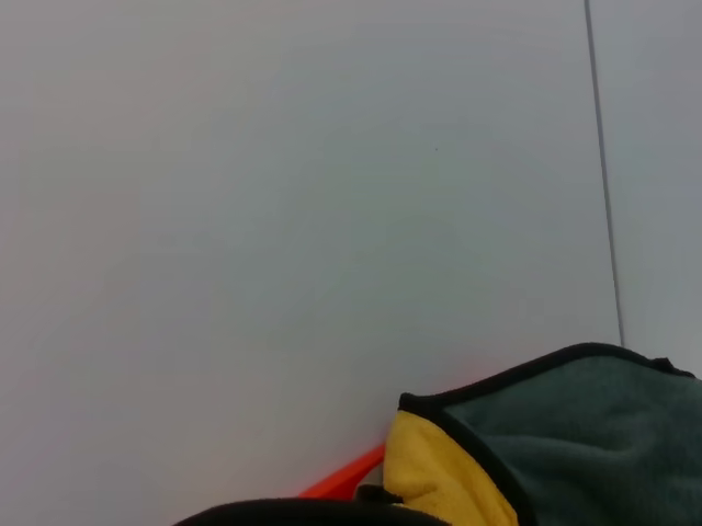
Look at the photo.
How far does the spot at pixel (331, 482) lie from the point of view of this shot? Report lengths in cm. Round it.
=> 30 cm.
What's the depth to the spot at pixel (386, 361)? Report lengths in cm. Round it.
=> 32 cm.
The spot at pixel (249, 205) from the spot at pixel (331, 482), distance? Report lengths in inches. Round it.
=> 5 in.
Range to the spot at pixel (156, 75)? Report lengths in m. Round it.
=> 0.26 m.
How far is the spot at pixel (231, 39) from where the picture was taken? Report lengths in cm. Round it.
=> 28 cm.
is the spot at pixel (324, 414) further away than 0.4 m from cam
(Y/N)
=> N.
